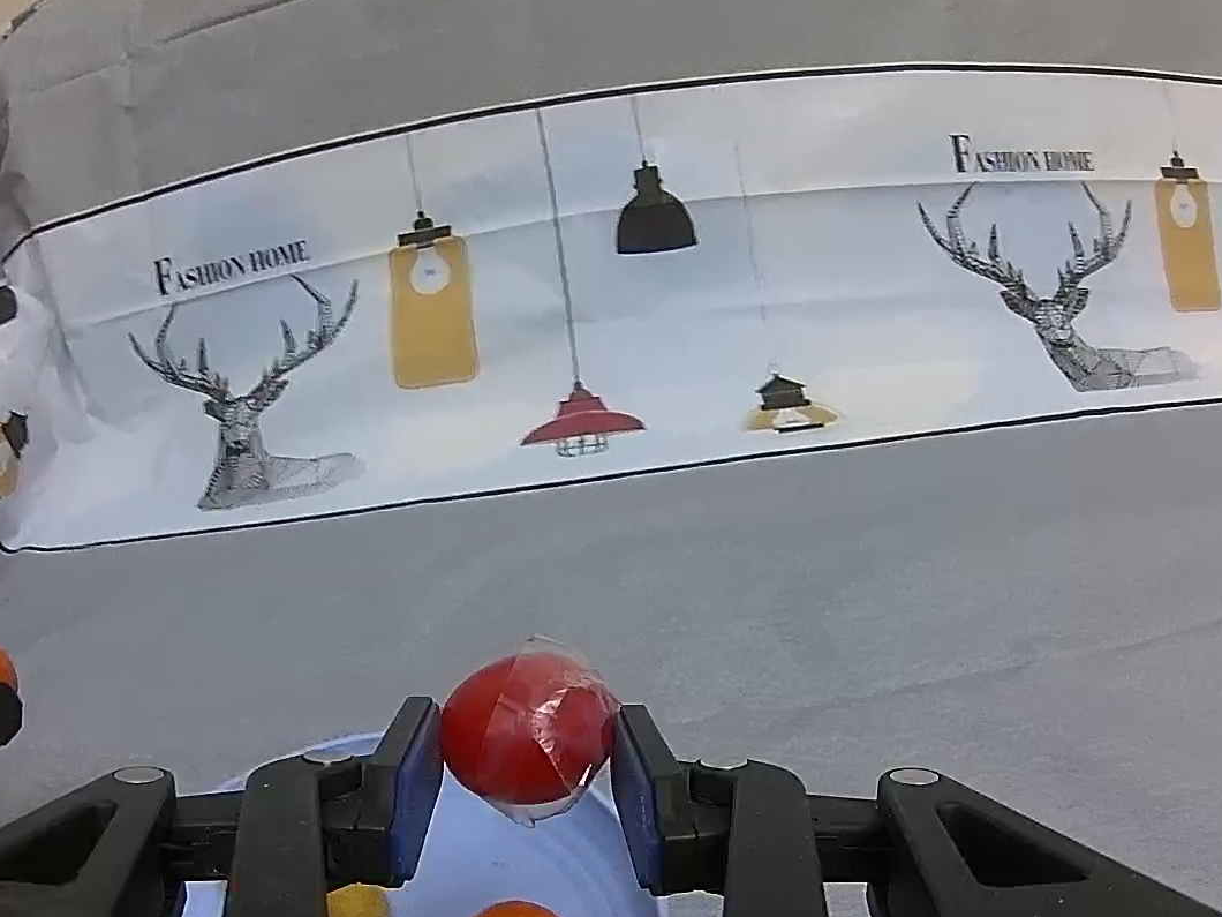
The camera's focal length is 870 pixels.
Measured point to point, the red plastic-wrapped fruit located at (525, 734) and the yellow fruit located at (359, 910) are 7 in apart.
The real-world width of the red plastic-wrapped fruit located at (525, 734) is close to 1 in.
